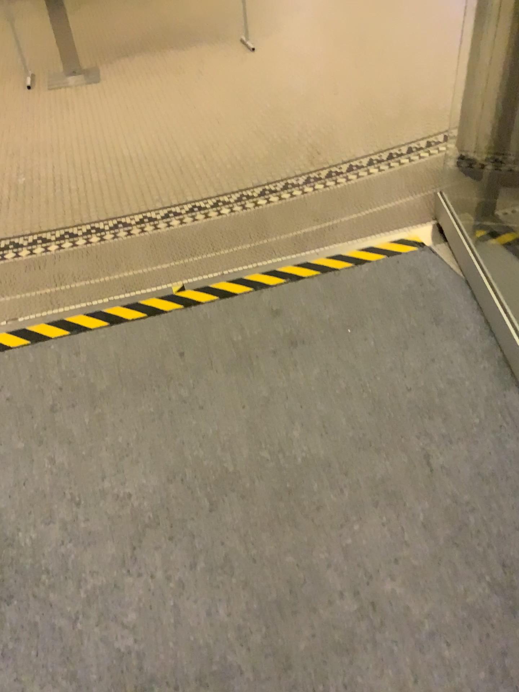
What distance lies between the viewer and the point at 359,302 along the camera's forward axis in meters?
2.14

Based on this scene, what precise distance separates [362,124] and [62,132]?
196cm

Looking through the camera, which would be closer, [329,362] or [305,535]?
[305,535]

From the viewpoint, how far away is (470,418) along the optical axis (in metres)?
1.67

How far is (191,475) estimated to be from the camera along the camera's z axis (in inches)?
63.1

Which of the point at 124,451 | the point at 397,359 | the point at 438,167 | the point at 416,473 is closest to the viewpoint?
the point at 416,473

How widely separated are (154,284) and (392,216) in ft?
3.70

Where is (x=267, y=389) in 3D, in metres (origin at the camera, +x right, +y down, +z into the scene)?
(0.03, 0.16, 1.84)

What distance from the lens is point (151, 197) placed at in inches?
116

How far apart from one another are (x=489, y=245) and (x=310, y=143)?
4.76ft

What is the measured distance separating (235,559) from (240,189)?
6.65 feet

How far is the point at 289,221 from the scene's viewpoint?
2.66m

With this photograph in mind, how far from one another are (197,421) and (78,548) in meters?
0.49

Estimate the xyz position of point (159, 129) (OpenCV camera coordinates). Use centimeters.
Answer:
(-64, -135, 370)

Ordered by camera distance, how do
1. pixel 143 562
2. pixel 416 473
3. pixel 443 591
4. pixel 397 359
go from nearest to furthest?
1. pixel 443 591
2. pixel 143 562
3. pixel 416 473
4. pixel 397 359

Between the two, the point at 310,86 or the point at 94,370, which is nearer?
the point at 94,370

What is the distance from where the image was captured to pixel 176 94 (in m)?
4.25

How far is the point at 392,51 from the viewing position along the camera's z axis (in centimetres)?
462

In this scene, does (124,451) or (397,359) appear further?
(397,359)

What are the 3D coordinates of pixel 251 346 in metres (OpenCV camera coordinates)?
(-0.02, 0.03, 2.01)

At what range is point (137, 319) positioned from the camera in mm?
2168

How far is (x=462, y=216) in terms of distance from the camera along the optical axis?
2572mm

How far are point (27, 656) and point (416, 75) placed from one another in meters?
4.22
